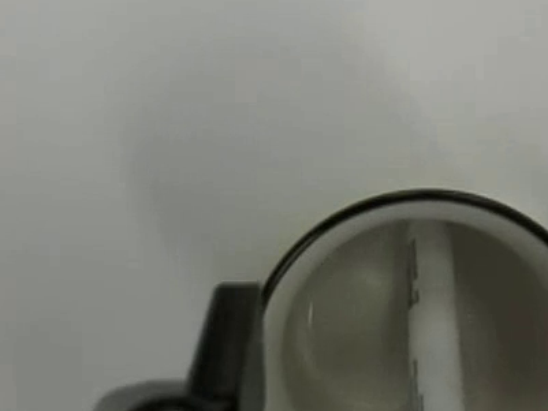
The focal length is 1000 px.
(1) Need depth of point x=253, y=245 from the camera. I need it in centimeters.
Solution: Somewhere near 34.5 cm.
